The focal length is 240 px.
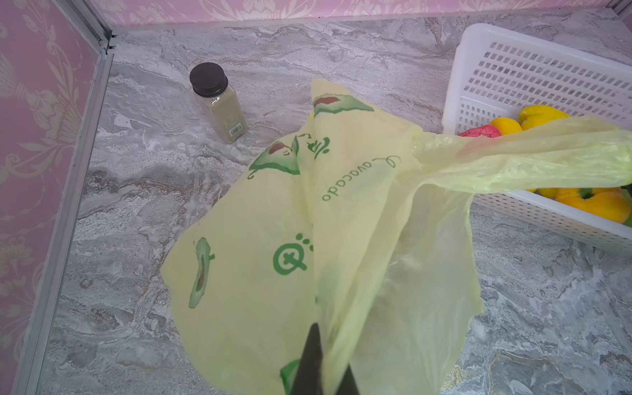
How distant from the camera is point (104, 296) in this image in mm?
315

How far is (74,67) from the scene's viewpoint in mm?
460

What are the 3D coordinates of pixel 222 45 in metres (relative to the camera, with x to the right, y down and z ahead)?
(-0.179, -0.274, 0.475)

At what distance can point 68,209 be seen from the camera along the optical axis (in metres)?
0.363

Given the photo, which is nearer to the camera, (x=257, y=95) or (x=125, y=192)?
(x=125, y=192)

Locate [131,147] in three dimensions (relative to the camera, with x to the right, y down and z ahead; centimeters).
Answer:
(-28.8, -7.3, 39.2)

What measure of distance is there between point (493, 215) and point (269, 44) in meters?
0.491

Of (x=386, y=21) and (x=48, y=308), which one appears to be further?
(x=386, y=21)

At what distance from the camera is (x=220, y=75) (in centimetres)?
31.0

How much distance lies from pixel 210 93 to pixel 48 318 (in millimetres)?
323

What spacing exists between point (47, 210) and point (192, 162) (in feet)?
0.737

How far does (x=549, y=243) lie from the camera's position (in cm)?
35.0

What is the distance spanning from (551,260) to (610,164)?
29.8 cm

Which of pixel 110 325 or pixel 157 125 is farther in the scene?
pixel 157 125

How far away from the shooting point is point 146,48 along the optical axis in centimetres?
46.7

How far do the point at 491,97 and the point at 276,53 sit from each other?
408 mm

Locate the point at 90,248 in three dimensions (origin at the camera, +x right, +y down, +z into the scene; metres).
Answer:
(-0.300, 0.064, 0.336)

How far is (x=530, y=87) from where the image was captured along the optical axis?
1.316ft

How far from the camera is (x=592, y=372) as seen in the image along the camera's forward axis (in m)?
0.292

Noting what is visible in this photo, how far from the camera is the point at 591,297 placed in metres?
0.323

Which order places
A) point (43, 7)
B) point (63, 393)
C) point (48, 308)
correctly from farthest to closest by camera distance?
point (43, 7), point (48, 308), point (63, 393)

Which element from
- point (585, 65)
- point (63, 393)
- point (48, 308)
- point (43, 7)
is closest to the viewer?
point (63, 393)

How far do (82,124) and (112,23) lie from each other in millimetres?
211
